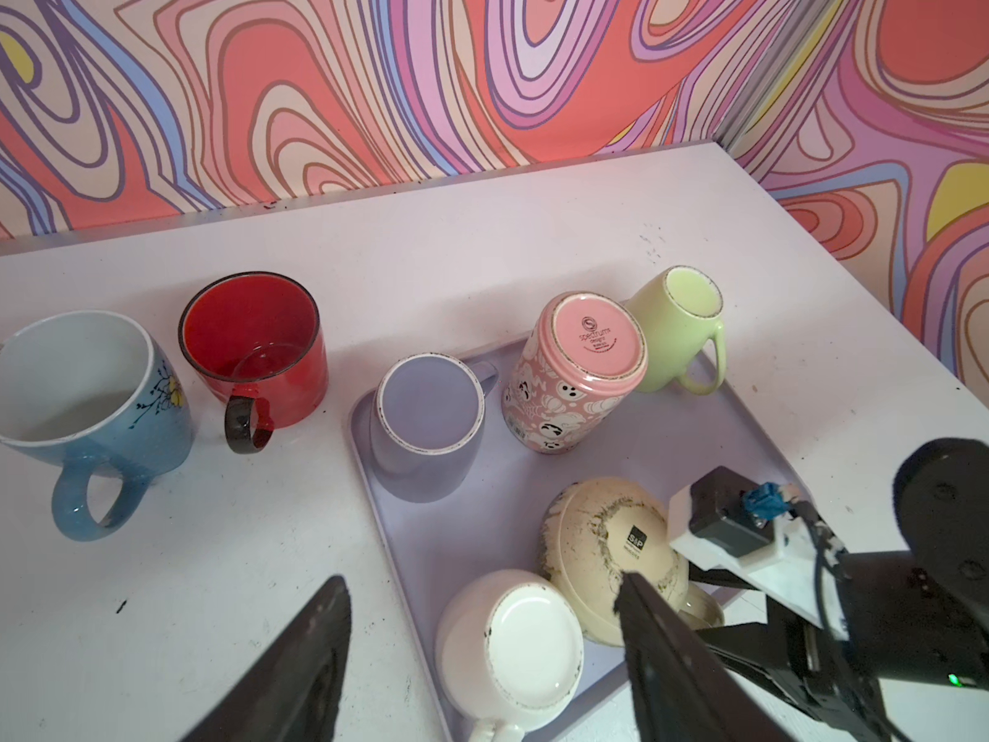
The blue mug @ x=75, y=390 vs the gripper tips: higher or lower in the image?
The blue mug @ x=75, y=390 is higher in the image.

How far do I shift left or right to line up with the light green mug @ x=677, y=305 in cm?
Probably 16.8 cm to the right.

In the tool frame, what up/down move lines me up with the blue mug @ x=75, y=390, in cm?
The gripper's vertical error to the blue mug @ x=75, y=390, expressed in its own frame, is 4.9 cm down.

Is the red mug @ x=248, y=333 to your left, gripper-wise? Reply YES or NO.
YES.

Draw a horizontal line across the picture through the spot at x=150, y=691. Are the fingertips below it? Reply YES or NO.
NO.

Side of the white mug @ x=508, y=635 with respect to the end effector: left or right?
The answer is right.

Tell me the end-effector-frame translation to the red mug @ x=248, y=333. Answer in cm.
The hand-frame displacement from the fingertips to the red mug @ x=248, y=333 is 19.3 cm to the left, 4.5 cm down and 26.0 cm forward.

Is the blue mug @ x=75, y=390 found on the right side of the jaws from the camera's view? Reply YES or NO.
NO.

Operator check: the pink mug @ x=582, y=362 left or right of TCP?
Right, that's it.

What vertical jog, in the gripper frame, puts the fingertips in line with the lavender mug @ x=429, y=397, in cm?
The gripper should go 6.0 cm down.

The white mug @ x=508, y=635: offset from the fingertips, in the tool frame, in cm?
You'd move 1.3 cm to the right, 12.0 cm down and 6.8 cm forward.

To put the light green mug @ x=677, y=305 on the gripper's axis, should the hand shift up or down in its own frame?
Shift down.

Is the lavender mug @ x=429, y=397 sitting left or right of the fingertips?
Looks like left.

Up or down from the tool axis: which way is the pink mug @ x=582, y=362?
In the end effector's frame, pointing straight at the pink mug @ x=582, y=362 requires the gripper to move down.

